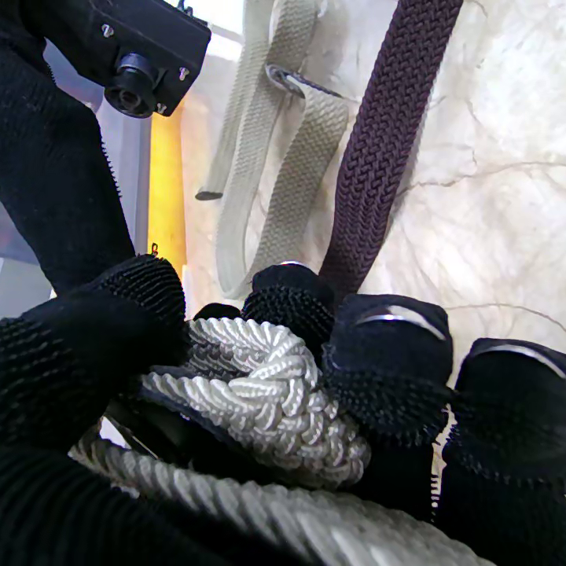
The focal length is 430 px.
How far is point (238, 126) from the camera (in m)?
0.429
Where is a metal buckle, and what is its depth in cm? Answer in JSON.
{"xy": [278, 75], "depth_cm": 31.1}
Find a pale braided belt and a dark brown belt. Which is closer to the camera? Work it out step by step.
Pale braided belt: pixel (254, 390), depth ≈ 7.7 cm
Dark brown belt: pixel (394, 103), depth ≈ 21.3 cm
Compare the depths: 7.7 < 21.3
Closer: pale braided belt
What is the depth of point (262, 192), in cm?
41.0
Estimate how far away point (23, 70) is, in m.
0.090
